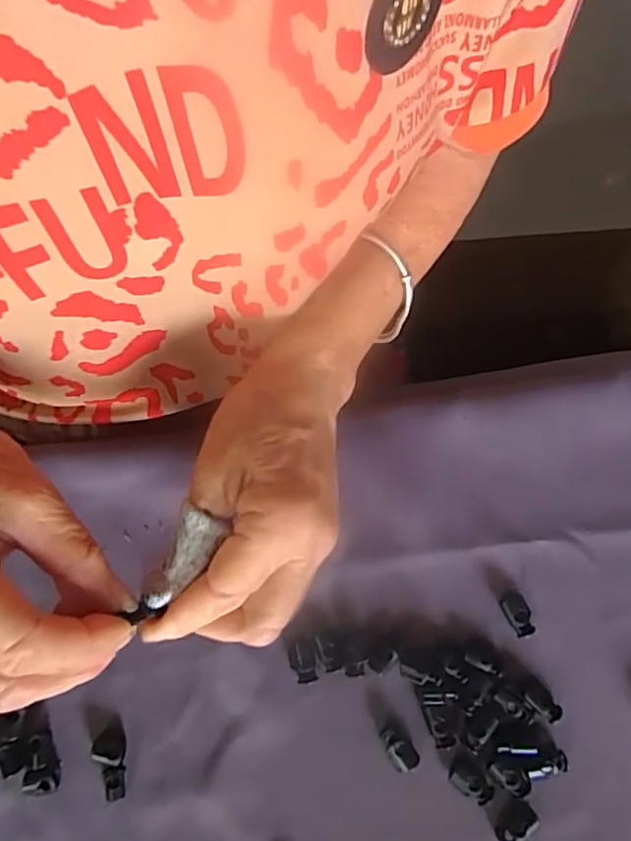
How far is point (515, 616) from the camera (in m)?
0.292
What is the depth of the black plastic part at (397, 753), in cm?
27.5
